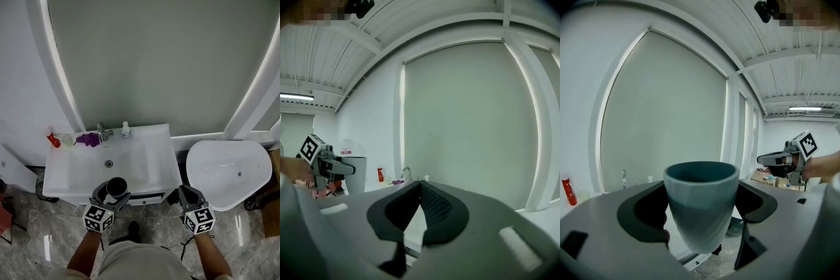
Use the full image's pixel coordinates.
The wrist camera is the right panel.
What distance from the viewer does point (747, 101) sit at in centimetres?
192.7

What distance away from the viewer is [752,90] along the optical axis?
183.5 cm

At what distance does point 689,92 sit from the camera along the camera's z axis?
86.7 cm

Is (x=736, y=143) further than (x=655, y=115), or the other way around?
(x=736, y=143)

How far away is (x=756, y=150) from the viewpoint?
7.537ft

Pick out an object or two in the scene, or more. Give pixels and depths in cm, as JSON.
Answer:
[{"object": "cup", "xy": [701, 202], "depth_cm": 5.8}]

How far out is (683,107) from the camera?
32.75 inches

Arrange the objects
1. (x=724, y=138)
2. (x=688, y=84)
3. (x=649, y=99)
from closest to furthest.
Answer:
(x=649, y=99), (x=688, y=84), (x=724, y=138)

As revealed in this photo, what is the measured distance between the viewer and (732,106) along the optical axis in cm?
126.2

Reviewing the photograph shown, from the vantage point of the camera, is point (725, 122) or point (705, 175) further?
point (725, 122)

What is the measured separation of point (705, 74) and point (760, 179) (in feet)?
7.11

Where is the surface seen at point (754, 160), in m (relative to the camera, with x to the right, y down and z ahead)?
(1.742, 0.681, 2.300)

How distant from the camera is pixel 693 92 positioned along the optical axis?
0.90 m

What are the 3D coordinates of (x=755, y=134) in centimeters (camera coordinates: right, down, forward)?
(179.3, -18.9, 234.7)

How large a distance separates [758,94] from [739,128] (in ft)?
4.08

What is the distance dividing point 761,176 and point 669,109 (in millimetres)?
2178

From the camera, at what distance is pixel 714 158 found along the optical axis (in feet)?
3.95

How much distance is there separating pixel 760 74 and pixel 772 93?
955 mm
